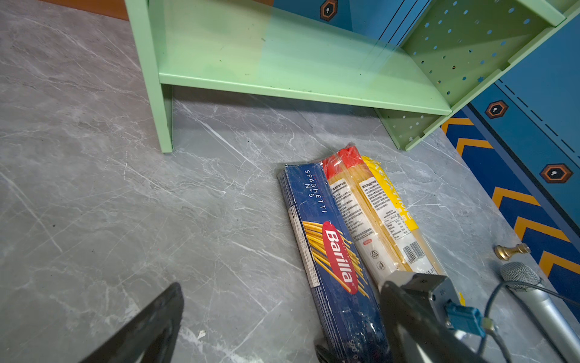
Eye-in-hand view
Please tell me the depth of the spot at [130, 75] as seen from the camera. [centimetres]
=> around 33.2 cm
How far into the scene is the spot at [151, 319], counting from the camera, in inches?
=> around 2.8 in
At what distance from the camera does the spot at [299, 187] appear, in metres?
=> around 0.296 m
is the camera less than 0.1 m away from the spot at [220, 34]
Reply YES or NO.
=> NO
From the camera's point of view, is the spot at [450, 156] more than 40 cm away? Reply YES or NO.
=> YES
